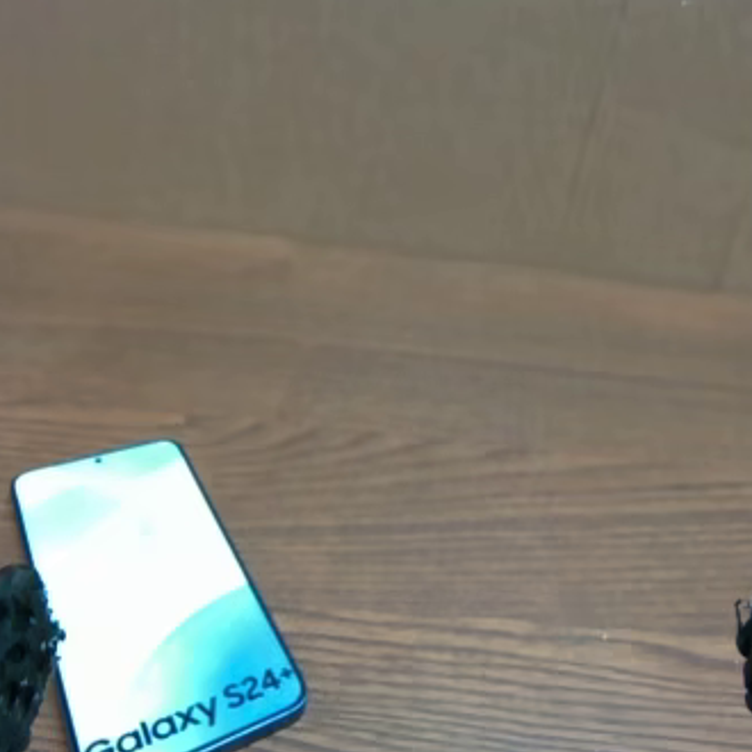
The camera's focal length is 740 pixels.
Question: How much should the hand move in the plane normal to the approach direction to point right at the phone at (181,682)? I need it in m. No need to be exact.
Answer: Move the gripper 0.08 m to the left and 0.14 m down.

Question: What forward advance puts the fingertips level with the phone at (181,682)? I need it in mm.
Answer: I'd say 105 mm.

